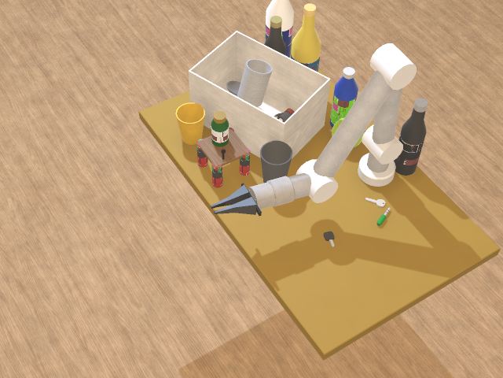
From the image, the width of the cup at (190, 122) is estimated at 0.06 meters.
In real life, the cup at (190, 122) is about 0.11 meters long.
In this image, the depth of the cup at (190, 122) is roughly 2.05 meters.
The scene depth at the bottle at (343, 95) is 1.98 meters.
